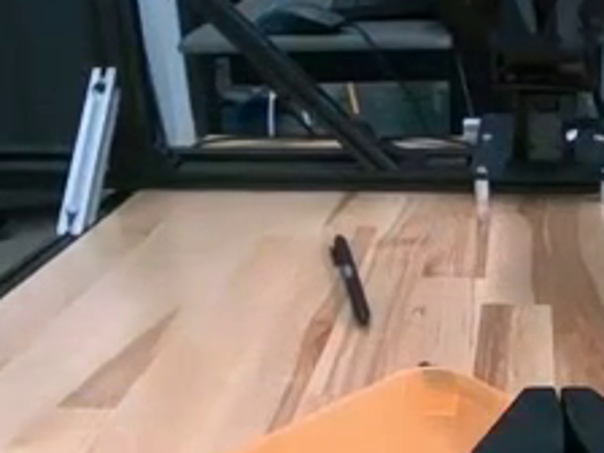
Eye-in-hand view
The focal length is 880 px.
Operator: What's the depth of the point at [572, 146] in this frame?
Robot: Close to 71.8 cm.
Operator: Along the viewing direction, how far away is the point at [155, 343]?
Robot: It's roughly 52.7 cm from the lens.
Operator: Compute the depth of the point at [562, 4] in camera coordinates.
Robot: About 45.8 cm.
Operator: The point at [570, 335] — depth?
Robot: I'd say 48.9 cm.
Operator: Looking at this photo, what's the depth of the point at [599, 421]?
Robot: The point at [599, 421] sits about 8.7 cm away.
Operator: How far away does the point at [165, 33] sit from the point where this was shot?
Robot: Roughly 79.9 cm.
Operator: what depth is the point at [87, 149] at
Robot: 74.8 cm from the camera.
